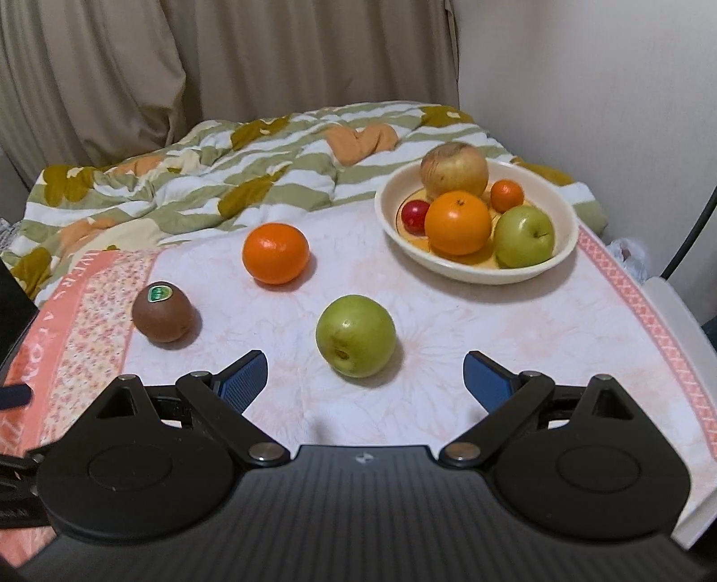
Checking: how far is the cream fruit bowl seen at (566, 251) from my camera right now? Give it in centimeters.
Estimated at 24.2 cm.
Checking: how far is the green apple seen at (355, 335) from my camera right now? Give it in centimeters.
Estimated at 19.5 cm.
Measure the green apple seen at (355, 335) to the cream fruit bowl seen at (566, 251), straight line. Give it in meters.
Roughly 0.188 m.
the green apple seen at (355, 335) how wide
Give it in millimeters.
I'd say 51 mm.
